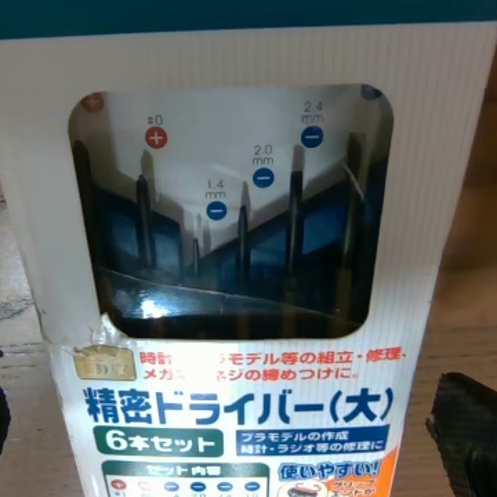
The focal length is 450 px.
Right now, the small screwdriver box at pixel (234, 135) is 6 centimetres from the gripper tips.
